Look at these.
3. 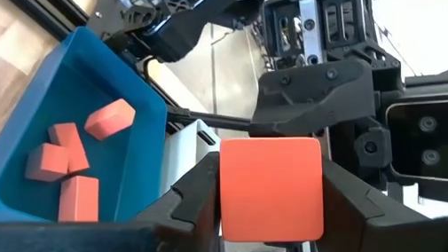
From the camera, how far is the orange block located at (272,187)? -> 84 mm
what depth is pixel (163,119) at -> 482 mm
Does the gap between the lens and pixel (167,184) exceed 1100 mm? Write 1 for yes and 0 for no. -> 0
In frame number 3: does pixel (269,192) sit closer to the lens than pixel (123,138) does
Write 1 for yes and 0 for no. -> 1
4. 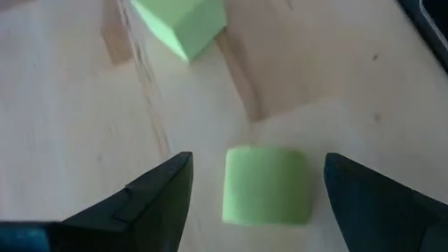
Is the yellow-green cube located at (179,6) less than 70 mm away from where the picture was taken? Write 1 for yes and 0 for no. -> 0
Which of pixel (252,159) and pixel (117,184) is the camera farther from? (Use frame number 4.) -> pixel (117,184)
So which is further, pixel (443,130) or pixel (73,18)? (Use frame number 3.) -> pixel (73,18)
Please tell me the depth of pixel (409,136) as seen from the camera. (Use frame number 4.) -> 121 mm
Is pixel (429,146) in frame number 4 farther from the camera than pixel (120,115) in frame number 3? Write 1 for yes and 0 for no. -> 0
